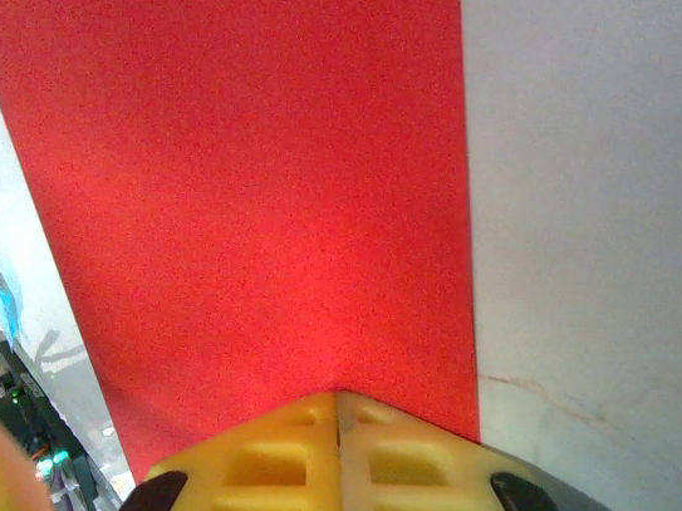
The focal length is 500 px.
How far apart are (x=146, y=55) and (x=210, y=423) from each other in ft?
0.313

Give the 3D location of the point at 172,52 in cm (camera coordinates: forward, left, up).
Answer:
(8.9, 3.1, 3.7)

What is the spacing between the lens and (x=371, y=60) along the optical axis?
2.40 inches

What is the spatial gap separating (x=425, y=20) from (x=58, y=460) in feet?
1.543

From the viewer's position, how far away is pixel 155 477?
2.50 inches

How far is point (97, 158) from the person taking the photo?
0.131 m

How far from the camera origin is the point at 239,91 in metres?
0.080

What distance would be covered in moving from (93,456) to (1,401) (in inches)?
4.86

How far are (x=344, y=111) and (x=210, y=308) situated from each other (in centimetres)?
6.5

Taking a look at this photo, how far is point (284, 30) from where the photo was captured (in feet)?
0.224

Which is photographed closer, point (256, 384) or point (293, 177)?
point (293, 177)

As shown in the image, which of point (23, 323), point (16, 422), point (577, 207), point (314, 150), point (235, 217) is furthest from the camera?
point (16, 422)

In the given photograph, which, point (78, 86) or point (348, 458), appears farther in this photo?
point (78, 86)

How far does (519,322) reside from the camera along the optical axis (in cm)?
6.1

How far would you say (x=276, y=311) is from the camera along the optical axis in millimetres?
95

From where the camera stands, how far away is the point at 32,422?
0.407 m

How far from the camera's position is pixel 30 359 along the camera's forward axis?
1.333 feet

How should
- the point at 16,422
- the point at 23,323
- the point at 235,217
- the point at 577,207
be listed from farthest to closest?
the point at 16,422
the point at 23,323
the point at 235,217
the point at 577,207

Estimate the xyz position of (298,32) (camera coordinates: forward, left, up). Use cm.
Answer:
(6.7, 0.6, 3.1)

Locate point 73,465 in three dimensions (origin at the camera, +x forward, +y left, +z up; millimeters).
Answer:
(398, 217, -170)

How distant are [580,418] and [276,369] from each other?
6.1 centimetres

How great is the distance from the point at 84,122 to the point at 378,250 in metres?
0.098
